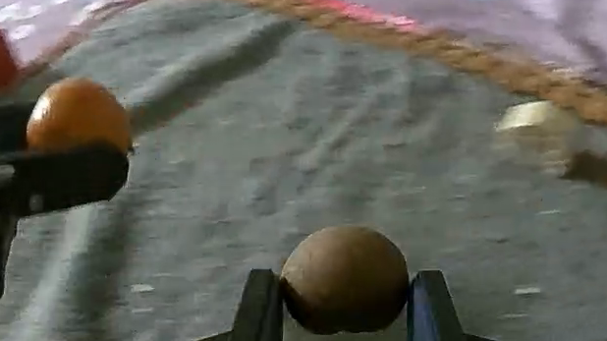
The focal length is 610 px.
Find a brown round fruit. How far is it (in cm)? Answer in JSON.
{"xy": [347, 279], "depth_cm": 11.5}
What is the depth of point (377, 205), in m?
0.219
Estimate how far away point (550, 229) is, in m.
0.199
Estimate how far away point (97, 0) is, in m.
0.384
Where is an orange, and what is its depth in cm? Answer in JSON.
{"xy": [74, 110], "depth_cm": 17.2}
